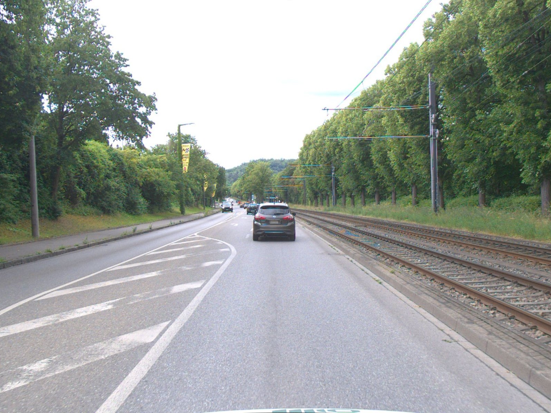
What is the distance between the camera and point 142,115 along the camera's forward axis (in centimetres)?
3130

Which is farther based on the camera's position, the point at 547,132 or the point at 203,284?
the point at 547,132

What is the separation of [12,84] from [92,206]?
23003 millimetres

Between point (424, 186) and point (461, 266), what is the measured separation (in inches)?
1457

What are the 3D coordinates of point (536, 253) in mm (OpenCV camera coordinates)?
(8161, 1397, 17265)

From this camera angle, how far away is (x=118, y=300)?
29.5 ft

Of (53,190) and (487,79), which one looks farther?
(487,79)

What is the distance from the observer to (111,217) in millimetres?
41476

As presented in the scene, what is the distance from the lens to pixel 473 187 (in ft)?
133

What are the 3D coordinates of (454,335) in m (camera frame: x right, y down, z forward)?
(2.15, 1.46, 6.61)

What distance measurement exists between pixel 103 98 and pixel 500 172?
2337 centimetres

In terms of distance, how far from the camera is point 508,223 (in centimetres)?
2408

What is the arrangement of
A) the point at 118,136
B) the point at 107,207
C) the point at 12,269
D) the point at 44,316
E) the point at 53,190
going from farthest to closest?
the point at 107,207, the point at 118,136, the point at 53,190, the point at 12,269, the point at 44,316

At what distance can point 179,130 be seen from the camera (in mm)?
70160

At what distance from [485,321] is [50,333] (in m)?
5.18

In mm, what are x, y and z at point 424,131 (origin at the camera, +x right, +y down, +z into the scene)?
(12138, -5821, 44966)

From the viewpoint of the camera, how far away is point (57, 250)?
63.6 ft

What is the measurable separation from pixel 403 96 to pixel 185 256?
31793 millimetres

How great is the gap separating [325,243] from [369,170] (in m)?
45.6

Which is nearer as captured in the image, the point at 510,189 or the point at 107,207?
the point at 510,189

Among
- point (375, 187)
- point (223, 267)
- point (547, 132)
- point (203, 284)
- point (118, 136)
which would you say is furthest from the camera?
point (375, 187)

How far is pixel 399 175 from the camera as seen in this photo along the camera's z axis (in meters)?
52.6

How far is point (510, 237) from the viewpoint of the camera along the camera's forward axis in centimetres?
2166
